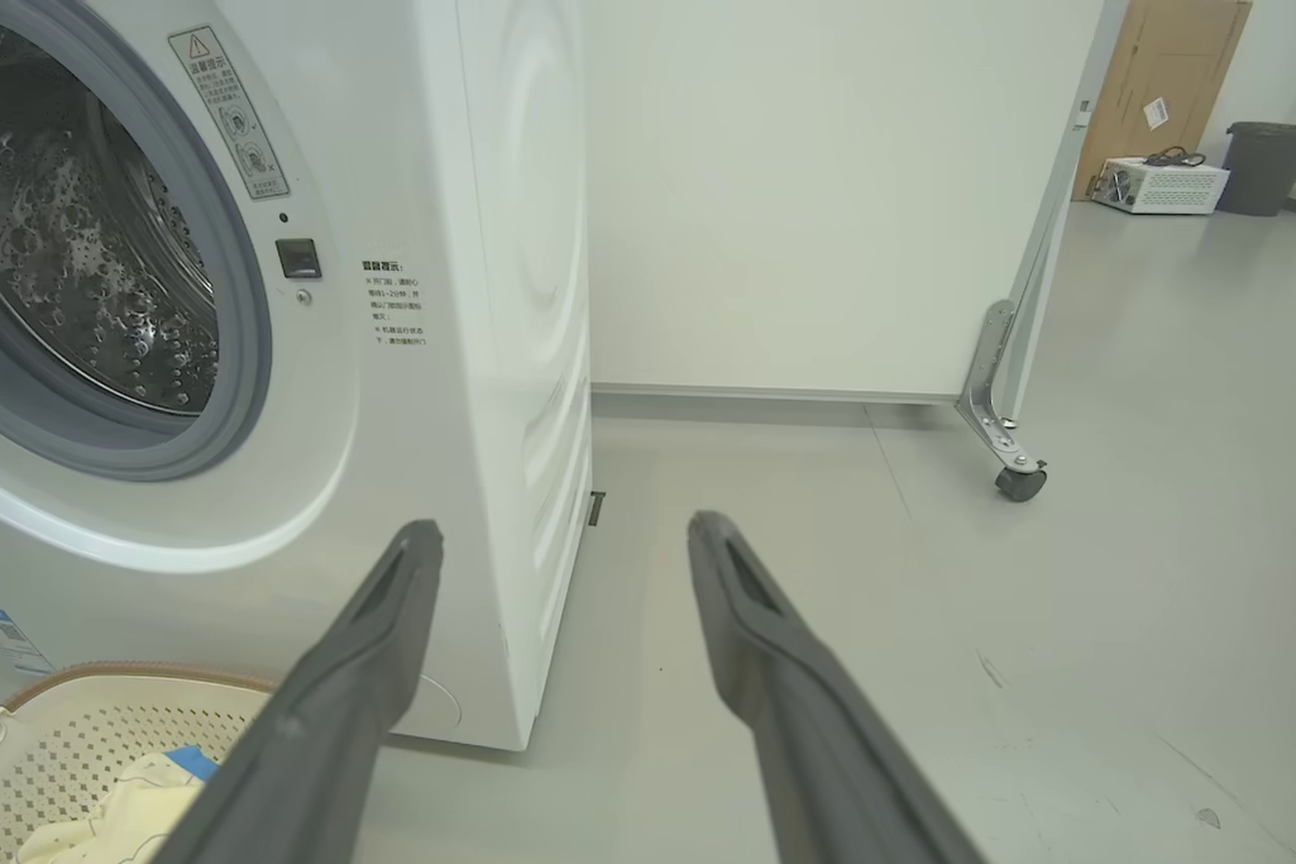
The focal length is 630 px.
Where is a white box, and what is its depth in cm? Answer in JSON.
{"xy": [1160, 187], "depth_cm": 216.4}
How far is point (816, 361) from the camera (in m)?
1.005
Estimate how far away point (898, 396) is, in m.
1.021
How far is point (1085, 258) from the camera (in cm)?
174.3
